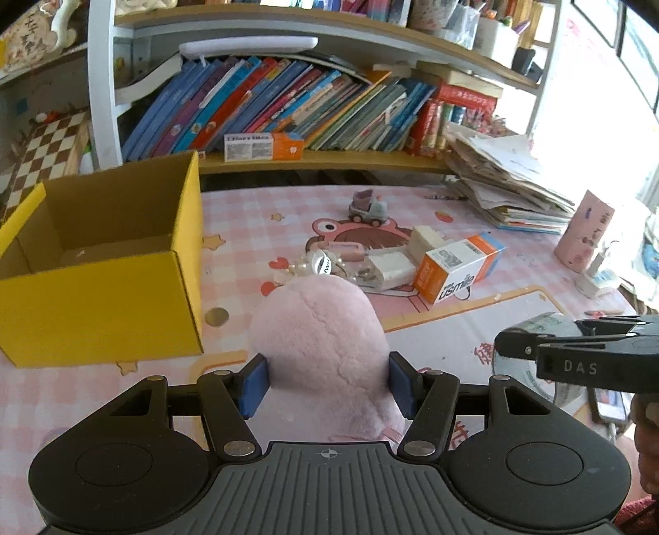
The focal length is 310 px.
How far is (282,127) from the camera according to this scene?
0.544m

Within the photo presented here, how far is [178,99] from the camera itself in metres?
0.433

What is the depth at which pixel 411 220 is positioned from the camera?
0.505 m

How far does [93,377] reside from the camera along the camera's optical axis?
216 mm

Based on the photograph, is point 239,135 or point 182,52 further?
point 239,135

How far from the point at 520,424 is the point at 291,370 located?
0.097 metres

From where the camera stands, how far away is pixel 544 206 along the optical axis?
0.511m

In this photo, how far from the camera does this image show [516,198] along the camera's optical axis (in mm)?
518

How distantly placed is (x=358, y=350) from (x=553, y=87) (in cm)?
86.3

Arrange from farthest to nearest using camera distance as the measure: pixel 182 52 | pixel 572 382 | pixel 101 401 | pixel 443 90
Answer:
pixel 443 90 → pixel 182 52 → pixel 101 401 → pixel 572 382

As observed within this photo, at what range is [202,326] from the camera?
0.286m

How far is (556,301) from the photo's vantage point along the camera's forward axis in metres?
0.402

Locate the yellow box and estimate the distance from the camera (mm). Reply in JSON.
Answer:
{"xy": [99, 313], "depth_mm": 190}

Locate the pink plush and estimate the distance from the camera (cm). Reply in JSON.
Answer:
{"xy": [321, 329], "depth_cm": 13.5}

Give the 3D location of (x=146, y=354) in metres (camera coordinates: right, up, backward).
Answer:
(-0.168, -0.065, -0.239)

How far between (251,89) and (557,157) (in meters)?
0.747

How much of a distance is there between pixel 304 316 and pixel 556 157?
0.828 m

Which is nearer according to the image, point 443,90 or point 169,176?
point 169,176

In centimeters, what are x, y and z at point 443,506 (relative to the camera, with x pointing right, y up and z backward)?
(2.0, -4.0, -4.1)
